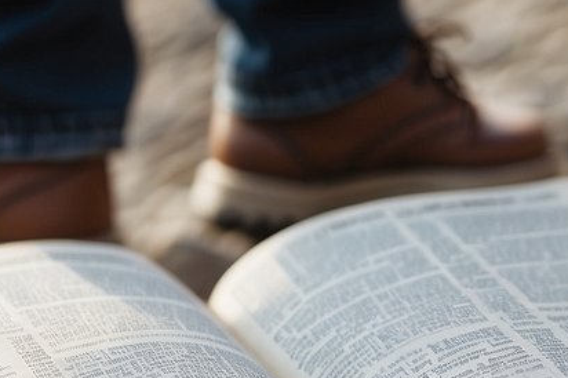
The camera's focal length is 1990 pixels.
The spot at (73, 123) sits 28.2 in from the camera.
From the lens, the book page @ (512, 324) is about 21.9 in away.
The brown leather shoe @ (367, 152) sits 31.0 in from the camera.
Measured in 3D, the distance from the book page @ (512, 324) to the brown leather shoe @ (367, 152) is 9.4 in.
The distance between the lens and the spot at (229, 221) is 31.9 in.
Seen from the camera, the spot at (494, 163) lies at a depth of 31.2 in.
